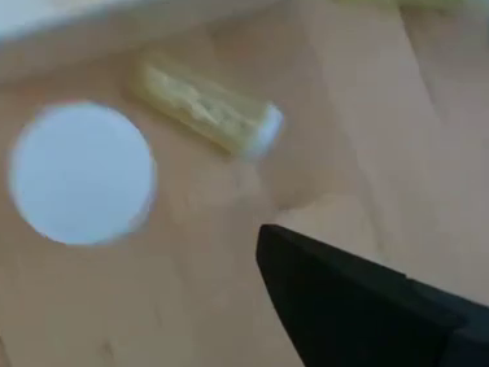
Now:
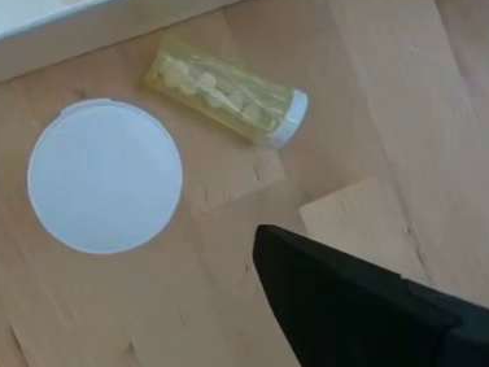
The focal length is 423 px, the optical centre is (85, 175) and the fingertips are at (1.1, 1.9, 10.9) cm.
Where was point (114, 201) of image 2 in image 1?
[90, 195]
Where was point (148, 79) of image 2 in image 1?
[135, 91]
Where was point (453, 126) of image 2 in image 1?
[421, 144]
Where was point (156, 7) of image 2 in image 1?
[143, 22]
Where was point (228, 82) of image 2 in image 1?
[210, 97]
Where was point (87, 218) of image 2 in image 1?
[64, 209]
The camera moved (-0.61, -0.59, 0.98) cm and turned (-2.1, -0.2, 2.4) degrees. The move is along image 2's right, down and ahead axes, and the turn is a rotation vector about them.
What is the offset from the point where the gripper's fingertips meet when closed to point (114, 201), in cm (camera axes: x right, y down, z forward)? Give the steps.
Same point in image 1: (90, 195)
Lens distortion: small
Corrected for the turn = (90, 195) rotated by (2.1, 0.2, -2.4) degrees = (92, 179)
Disparity in x = 92 - 114 = -22 px
Pixels from centre = 92 - 85 = 7 px
Depth = (focal length * move right - pixels from centre * move ahead) / disparity = (423 * (-0.61) - 7 * 0.98) / (-22) = (-258.03 - 6.86) / (-22) = -264.89 / (-22) = 12.0 cm
Right of the camera = (x - centre x) * depth / focal length = (114 - 85) * 12.0 / 423 = 0.8 cm
Down from the camera = (y - centre y) * depth / focal length = (201 - 175) * 12.0 / 423 = 0.7 cm
Offset = (right, down, depth) - fingertips = (0.8, 0.7, 12.0) - (1.1, 1.9, 10.9) = (-0.3, -1.2, 1.1) cm
Between the fingers? maybe
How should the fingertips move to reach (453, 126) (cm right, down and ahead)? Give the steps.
Same point in image 1: (421, 144)
Lens distortion: small
Corrected for the turn = (421, 144) rotated by (2.1, 0.2, -2.4) degrees = (423, 114)
Disparity in x = 423 - 453 = -30 px
Pixels from centre = 423 - 85 = 338 px
Depth = (focal length * move right - pixels from centre * move ahead) / disparity = (423 * (-0.61) - 338 * 0.98) / (-30) = (-258.03 - 331.24) / (-30) = -589.27 / (-30) = 19.6 cm
Right of the camera: about 17.3 cm
Down from the camera: about -2.3 cm
Offset = (right, down, depth) - fingertips = (17.3, -2.3, 19.6) - (1.1, 1.9, 10.9) = (16.2, -4.2, 8.7) cm
Between the fingers? no
